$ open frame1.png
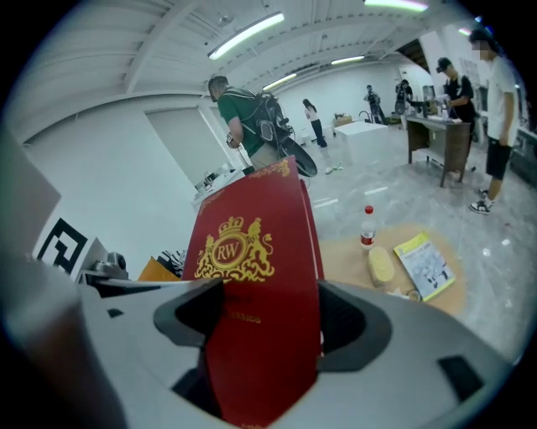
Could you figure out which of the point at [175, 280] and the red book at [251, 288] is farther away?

point at [175, 280]

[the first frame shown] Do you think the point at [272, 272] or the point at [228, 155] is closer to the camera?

point at [272, 272]

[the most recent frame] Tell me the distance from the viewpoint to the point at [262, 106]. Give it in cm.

75.2

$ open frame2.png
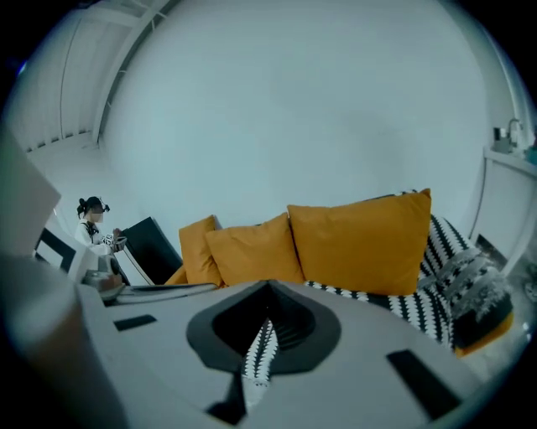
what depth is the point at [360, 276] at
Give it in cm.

37.7

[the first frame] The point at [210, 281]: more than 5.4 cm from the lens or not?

yes

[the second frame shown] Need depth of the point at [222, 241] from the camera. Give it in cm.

63.5

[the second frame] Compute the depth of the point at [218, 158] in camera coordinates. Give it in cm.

63.5

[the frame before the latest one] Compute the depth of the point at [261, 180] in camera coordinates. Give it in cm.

14.4

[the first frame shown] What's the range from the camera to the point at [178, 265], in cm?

116.0

